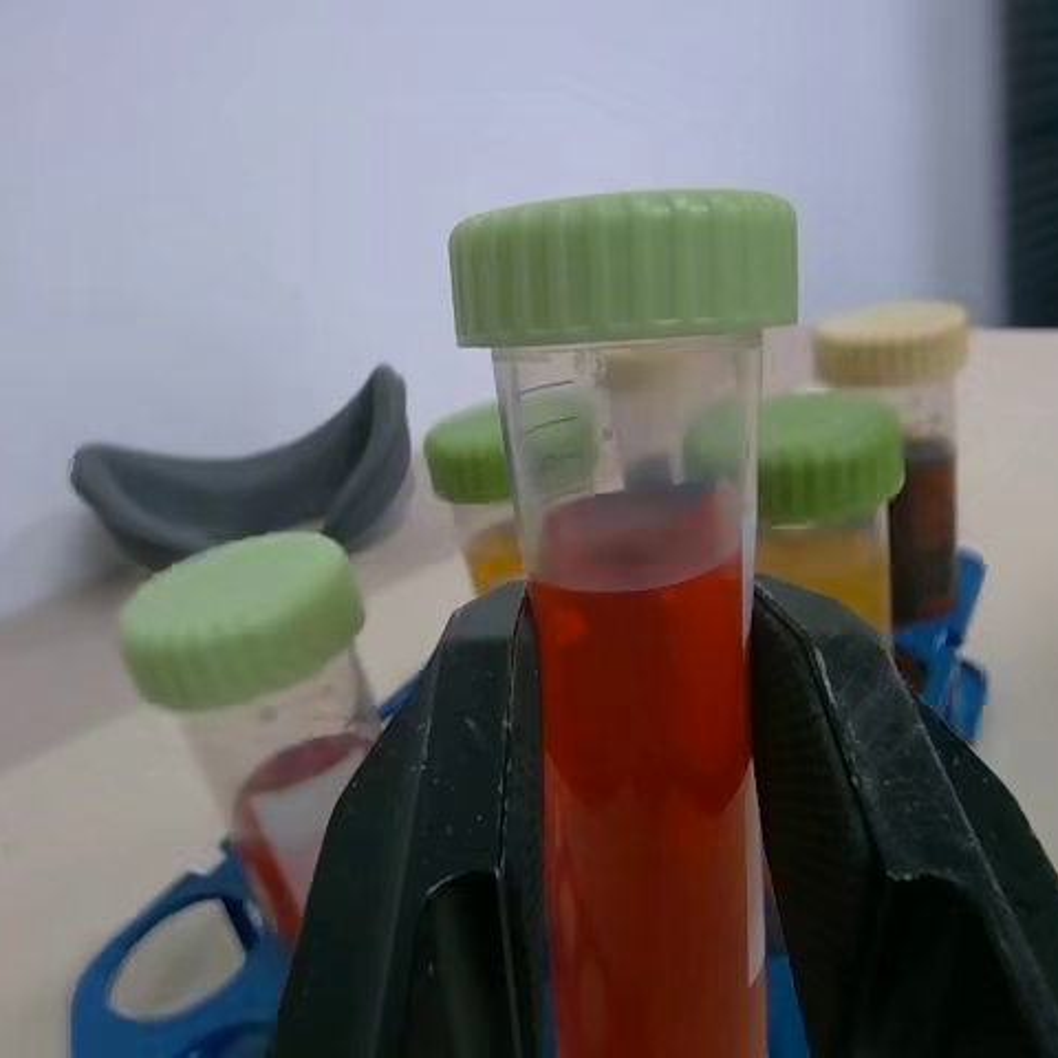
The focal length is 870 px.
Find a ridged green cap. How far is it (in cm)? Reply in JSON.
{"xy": [631, 265], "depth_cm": 7.1}
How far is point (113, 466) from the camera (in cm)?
47.7
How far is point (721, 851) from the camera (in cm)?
9.1
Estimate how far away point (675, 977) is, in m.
0.09
